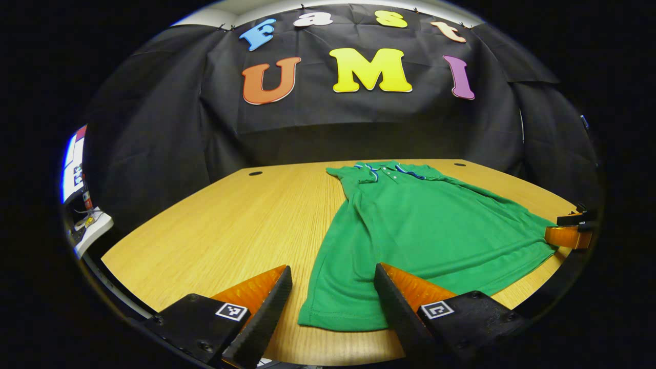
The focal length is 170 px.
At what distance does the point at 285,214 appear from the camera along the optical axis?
10.87 inches

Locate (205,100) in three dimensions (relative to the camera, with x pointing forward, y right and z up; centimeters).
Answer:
(56.7, -62.7, 50.6)

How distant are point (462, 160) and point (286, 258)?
932 millimetres

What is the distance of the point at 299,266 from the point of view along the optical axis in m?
0.160

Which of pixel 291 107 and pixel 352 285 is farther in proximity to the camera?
pixel 291 107

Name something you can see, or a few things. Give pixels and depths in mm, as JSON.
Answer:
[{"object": "green polo shirt", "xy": [410, 226], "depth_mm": 211}, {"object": "wooden table", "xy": [230, 230], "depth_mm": 226}]

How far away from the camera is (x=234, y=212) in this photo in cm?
29.0

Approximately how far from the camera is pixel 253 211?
293 millimetres

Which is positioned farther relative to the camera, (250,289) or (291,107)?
(291,107)

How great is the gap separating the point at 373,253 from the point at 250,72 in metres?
0.923

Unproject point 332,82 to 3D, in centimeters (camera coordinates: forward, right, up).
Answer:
(59.2, 2.7, 51.9)

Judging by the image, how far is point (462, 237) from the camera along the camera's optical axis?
159 mm

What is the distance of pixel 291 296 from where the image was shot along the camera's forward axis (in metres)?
0.118

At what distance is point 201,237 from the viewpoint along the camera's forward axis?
0.653ft

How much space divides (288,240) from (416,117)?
0.800 metres

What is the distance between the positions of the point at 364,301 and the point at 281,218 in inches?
7.84

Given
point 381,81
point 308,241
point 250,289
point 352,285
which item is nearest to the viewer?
point 250,289

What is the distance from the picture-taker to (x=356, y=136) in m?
0.684
